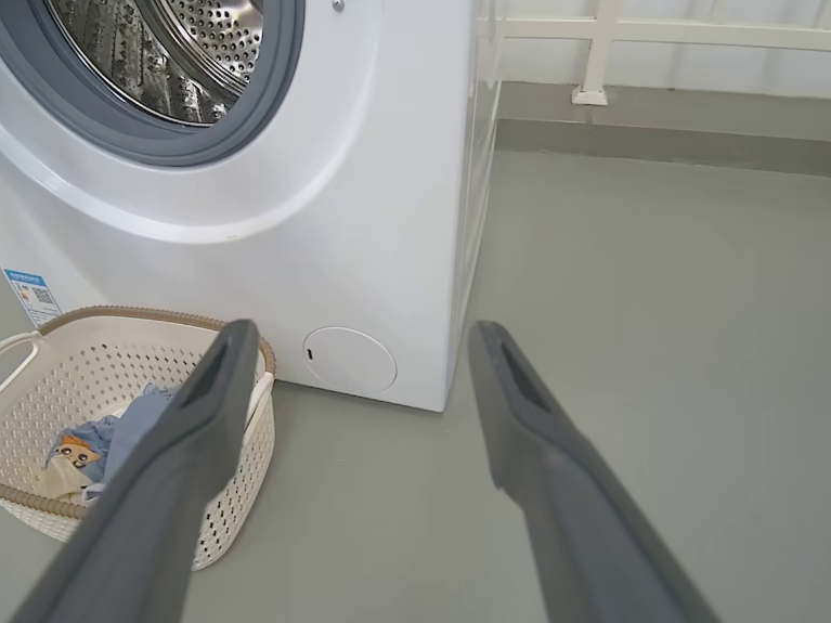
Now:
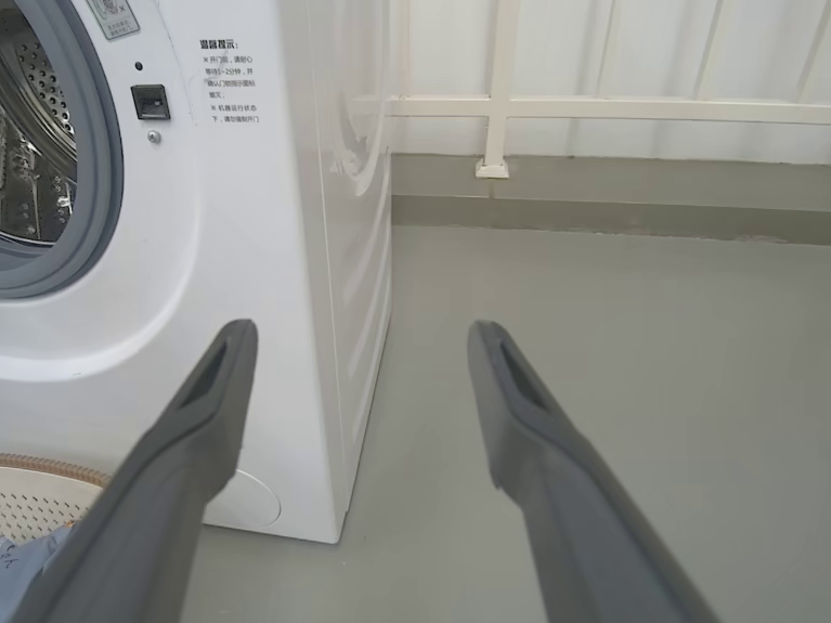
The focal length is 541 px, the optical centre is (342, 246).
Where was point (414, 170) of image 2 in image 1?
[510, 94]
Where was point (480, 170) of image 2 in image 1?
[577, 97]
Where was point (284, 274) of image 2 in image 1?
[443, 139]
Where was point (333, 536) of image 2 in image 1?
[439, 405]
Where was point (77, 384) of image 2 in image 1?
[230, 247]
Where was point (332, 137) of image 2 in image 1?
[487, 18]
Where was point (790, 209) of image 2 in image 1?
out of view
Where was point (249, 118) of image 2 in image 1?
out of view
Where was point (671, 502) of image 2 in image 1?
[763, 405]
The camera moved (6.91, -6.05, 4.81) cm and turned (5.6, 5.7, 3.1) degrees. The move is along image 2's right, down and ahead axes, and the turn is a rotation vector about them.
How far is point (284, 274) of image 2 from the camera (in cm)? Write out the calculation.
In image 1: (443, 139)
Lens distortion: small
With the camera's turn undone = (443, 139) rotated by (-5.6, -5.7, -3.1) degrees = (383, 190)
Shift in x = 383 - 284 = 99 px
Pixels from centre = 383 - 342 = 41 px
Depth = (focal length * move right - pixels from centre * move ahead) / shift = (541 * 6.91 - 41 * 4.81) / 99 = (3738.31 - 197.21) / 99 = 3541.1 / 99 = 35.8 cm
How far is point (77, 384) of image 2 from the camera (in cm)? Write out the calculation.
In image 1: (230, 247)
Lens distortion: small
With the camera's turn undone = (230, 247) rotated by (-5.6, -5.7, -3.1) degrees = (173, 309)
Shift in x = 173 - 77 = 96 px
Pixels from centre = 173 - 342 = -169 px
Depth = (focal length * move right - pixels from centre * move ahead) / shift = (541 * 6.91 - (-169) * 4.81) / 96 = (3738.31 - (-812.89)) / 96 = 4551.2 / 96 = 47.4 cm
